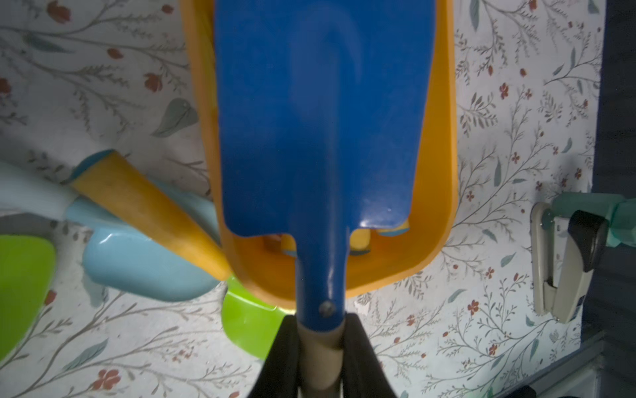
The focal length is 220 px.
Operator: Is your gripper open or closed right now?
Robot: Closed around a handle
Operator: How far away from the viewer does the storage box at pixel (441,172) sit?
Robot: Approximately 167 mm.
Operator: Please determine how far apart the spot at pixel (567,263) and the storage box at pixel (441,172) are.
Robot: Approximately 264 mm.
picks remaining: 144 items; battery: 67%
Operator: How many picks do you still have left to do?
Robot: 144 items
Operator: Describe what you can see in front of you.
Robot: A blue shovel-like tool is held over a yellow-orange bin, with more colourful plastic tools lying around it on a white cloth with a floral pattern.
Operator: distance camera the spot at pixel (567,263)
Robot: Approximately 278 mm.
Operator: Can you tell me whether the spot at pixel (492,128) or the spot at pixel (154,261) is closer to the camera?
Robot: The spot at pixel (154,261).
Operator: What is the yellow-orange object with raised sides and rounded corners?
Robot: It is a plastic bin or tray.
